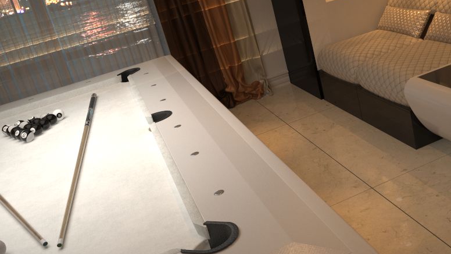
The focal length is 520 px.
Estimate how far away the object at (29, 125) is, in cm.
252.1
